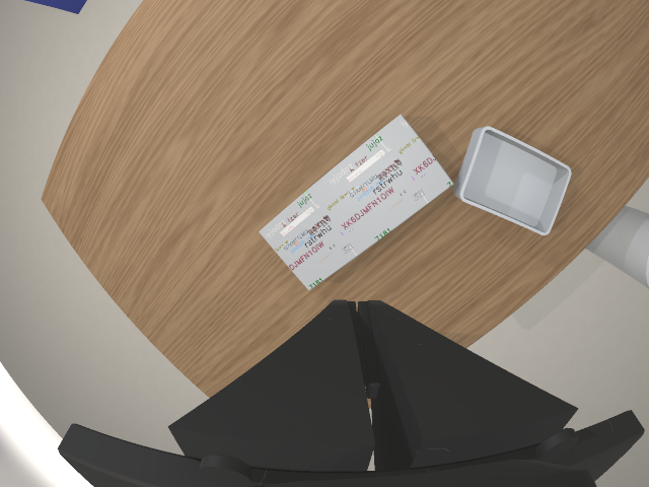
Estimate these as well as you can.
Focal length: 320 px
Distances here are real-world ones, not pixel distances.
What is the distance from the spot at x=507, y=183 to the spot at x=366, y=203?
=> 13.8 centimeters
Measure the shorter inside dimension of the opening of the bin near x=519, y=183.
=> 6.4 centimeters
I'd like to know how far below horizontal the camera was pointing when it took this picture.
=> 71°
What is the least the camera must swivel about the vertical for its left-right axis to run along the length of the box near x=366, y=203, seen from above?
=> 40°
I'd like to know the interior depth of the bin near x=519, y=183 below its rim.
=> 2.3 centimeters
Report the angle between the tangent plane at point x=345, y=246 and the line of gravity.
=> 90°
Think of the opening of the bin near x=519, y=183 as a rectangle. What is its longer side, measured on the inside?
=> 9.4 centimeters
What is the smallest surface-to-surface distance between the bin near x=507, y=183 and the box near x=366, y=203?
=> 0.8 centimeters
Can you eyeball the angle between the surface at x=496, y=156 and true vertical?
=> 90°
